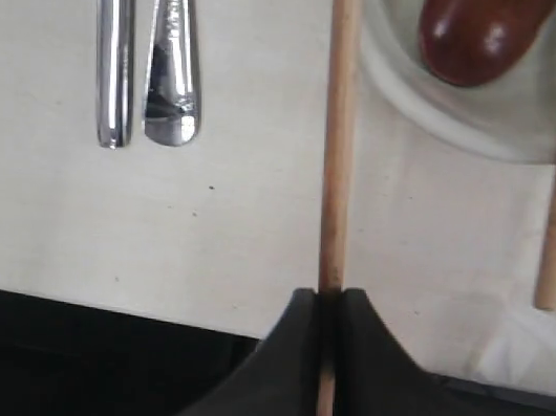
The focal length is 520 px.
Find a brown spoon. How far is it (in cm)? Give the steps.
Position in the image: (489, 14)
Opposite edges: (419, 27), (540, 27)
Span in the image = 540 - 419 = 121 px
Real span: about 4.0 cm
Depth = focal length * real span / span in the image = 520 * 4.0 / 121 = 17.2 cm
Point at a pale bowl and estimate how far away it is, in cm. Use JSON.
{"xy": [422, 108], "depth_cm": 14.3}
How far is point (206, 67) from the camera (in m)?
0.191
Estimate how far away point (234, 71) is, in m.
0.191
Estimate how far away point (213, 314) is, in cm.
21.0
